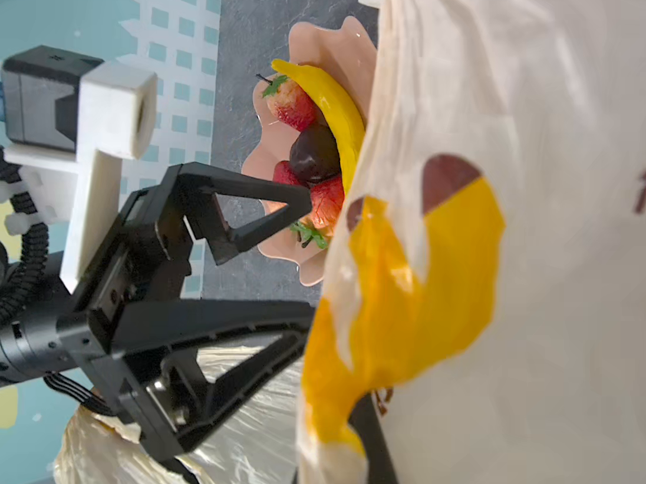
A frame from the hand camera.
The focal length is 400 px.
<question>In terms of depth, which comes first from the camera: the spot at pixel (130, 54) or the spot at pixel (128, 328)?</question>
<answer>Looking at the spot at pixel (130, 54) and the spot at pixel (128, 328), what sits nearer the lens is the spot at pixel (128, 328).</answer>
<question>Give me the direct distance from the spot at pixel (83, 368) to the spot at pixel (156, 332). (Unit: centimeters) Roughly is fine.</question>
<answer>As the crow flies, the spot at pixel (83, 368) to the spot at pixel (156, 332) is 4 centimeters.</answer>
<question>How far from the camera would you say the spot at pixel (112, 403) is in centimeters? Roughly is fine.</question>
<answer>The distance from the camera to the spot at pixel (112, 403) comes out to 18 centimeters.</answer>
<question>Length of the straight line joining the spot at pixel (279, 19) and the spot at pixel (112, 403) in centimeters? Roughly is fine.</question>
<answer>The segment joining the spot at pixel (279, 19) and the spot at pixel (112, 403) has a length of 53 centimeters.</answer>
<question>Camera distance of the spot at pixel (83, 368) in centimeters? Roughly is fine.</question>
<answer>The spot at pixel (83, 368) appears at a camera distance of 18 centimeters.</answer>
